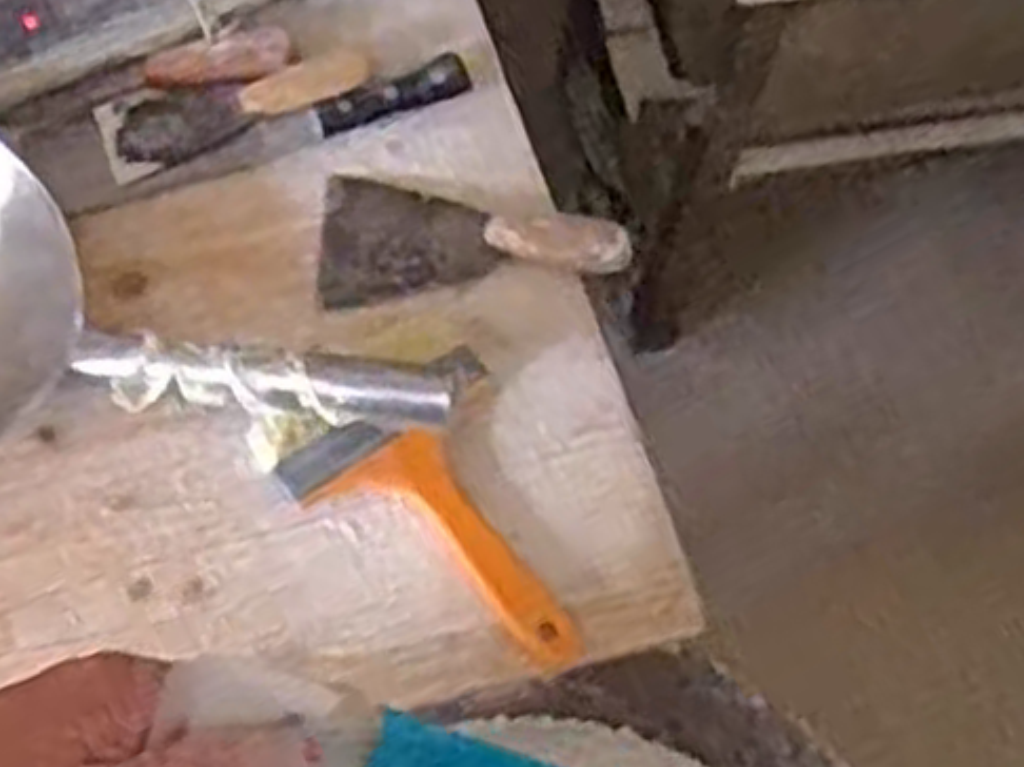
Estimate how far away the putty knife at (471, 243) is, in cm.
85.4
